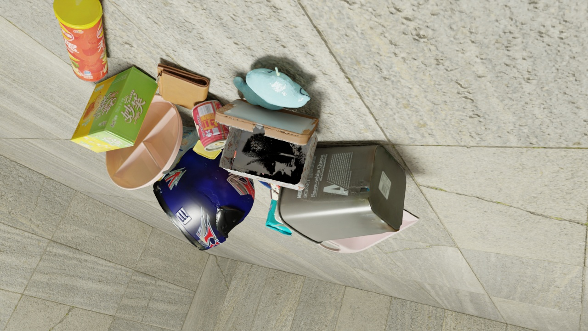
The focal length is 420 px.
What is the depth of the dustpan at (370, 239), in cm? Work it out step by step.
Edges: (330, 250), (417, 217)
Actual span ~ 27.3 cm
Apparent span = sqrt((417 - 330)**2 + (250 - 217)**2) = 93 px
Distance = focal length * actual span / apparent span = 420 * 27.3 / 93 = 123.3 cm
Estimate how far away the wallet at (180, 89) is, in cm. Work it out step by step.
Edges: (156, 81), (207, 96)
Actual span ~ 11.0 cm
Apparent span = sqrt((207 - 156)**2 + (96 - 81)**2) = 53 px
Distance = focal length * actual span / apparent span = 420 * 11.0 / 53 = 87.2 cm
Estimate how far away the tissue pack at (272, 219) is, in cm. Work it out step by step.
Edges: (271, 199), (289, 235)
Actual span ~ 13.0 cm
Apparent span = sqrt((289 - 271)**2 + (235 - 199)**2) = 40 px
Distance = focal length * actual span / apparent span = 420 * 13.0 / 40 = 136.5 cm
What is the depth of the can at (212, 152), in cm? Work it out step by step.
Edges: (192, 149), (222, 150)
Actual span ~ 6.9 cm
Apparent span = sqrt((222 - 192)**2 + (150 - 149)**2) = 30 px
Distance = focal length * actual span / apparent span = 420 * 6.9 / 30 = 96.6 cm
